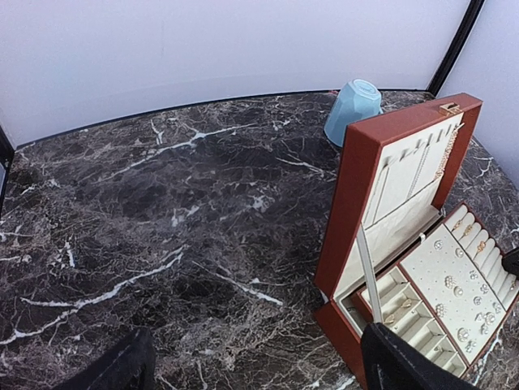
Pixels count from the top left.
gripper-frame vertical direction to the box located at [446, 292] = down
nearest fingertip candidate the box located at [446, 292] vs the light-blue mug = the box
